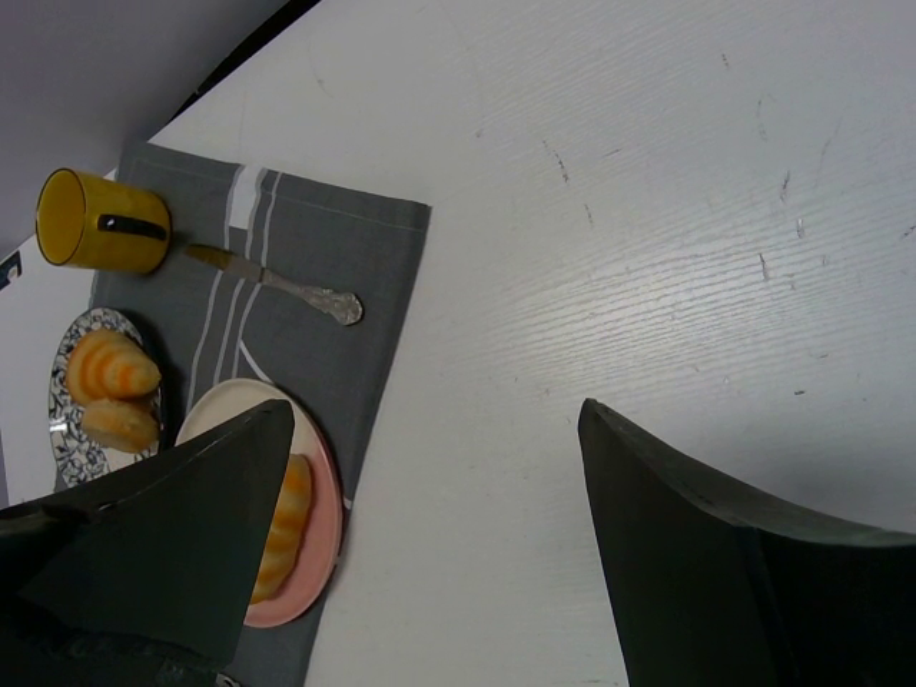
Which side of the yellow mug would you tap to send it toward the middle of the picture, right or left? left
After spinning the image a full circle, would the yellow mug lie left or right of centre? left
Does the blue-patterned plate at (80, 458) appear somewhere other than left of the photo's centre? no
Suppose the image is mirrored so that its left and right trade places. Is the blue-patterned plate at (80, 458) then on the right or left side? right
